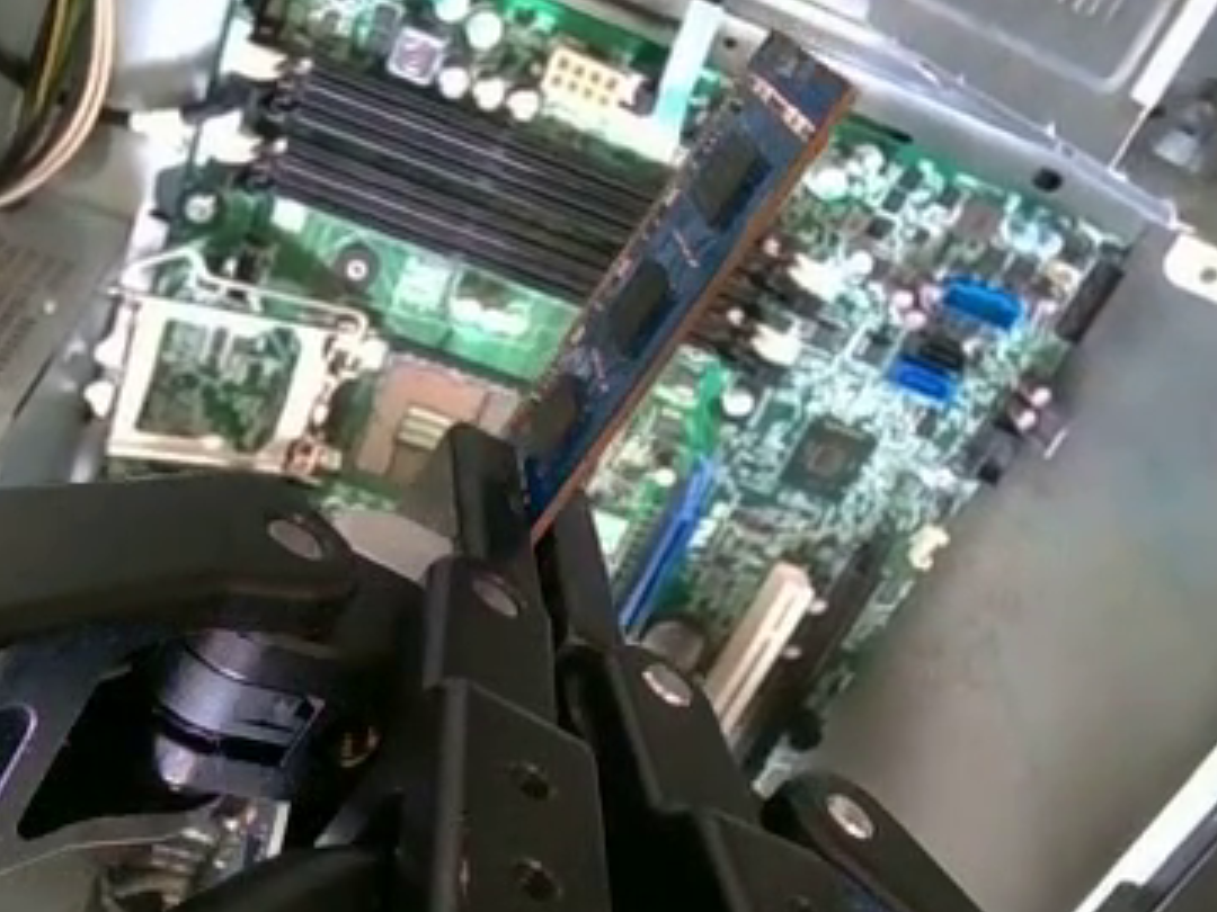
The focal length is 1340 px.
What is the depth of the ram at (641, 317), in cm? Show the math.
Actual span: about 5.1 cm
Edges: (524, 490), (816, 60)
Apparent span = sqrt((816 - 524)^2 + (490 - 60)^2) = 520 px
Depth = focal length * actual span / apparent span = 1340 * 5.1 / 520 = 13.1 cm
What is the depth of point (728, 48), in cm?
33.9
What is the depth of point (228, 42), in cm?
32.2
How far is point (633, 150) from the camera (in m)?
0.337
